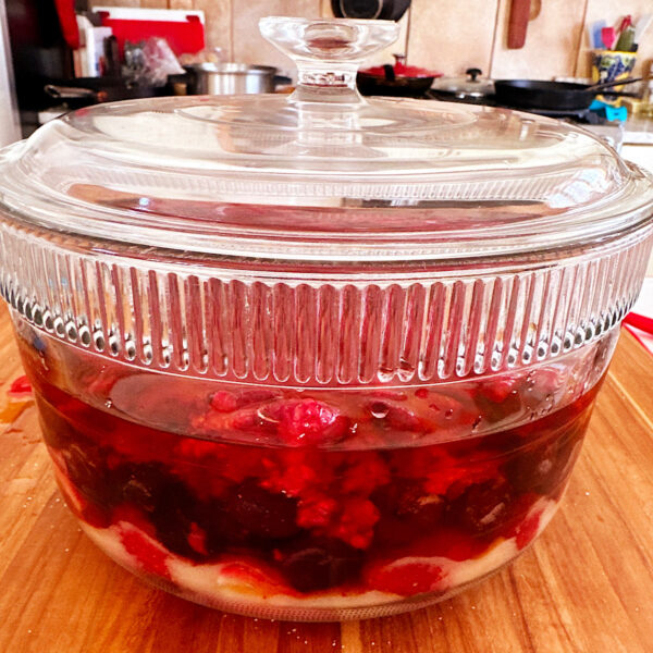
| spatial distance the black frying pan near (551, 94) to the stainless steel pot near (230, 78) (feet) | 2.8 |
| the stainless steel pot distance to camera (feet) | 9.6 |
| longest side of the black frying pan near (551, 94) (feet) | 1.3 |
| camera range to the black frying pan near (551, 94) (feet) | 8.8 |
